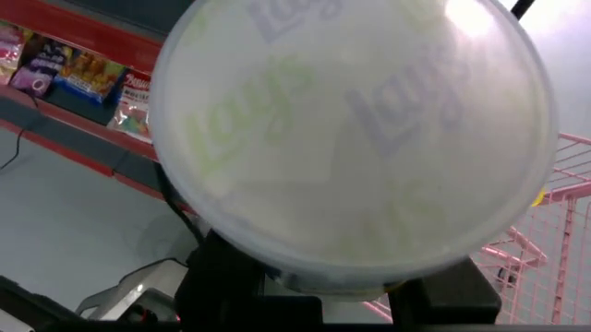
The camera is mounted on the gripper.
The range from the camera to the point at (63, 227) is 119.3 cm.
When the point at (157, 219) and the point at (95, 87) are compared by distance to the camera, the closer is the point at (95, 87).
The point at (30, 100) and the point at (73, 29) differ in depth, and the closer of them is the point at (73, 29).
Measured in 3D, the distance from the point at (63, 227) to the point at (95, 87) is 74.1 cm.
